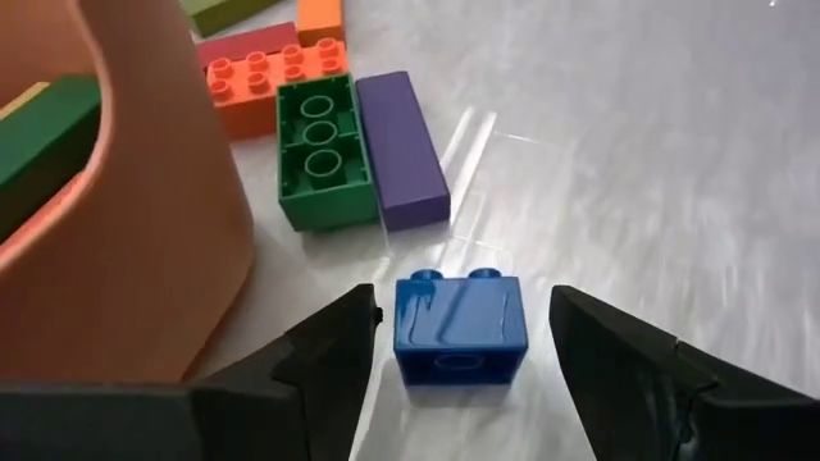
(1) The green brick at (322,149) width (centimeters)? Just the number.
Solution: 3.2
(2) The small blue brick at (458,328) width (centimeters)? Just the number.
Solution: 3.3
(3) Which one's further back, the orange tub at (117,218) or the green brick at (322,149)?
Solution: green brick
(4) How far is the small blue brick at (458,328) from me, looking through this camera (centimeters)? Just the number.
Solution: 10.4
